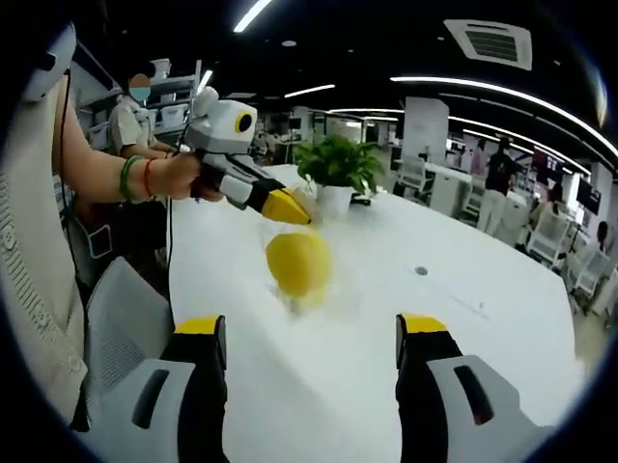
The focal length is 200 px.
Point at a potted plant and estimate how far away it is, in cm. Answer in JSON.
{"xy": [342, 166], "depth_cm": 72.1}
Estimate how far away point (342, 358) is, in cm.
29.8
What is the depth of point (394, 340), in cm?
32.4
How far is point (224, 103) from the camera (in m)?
0.181
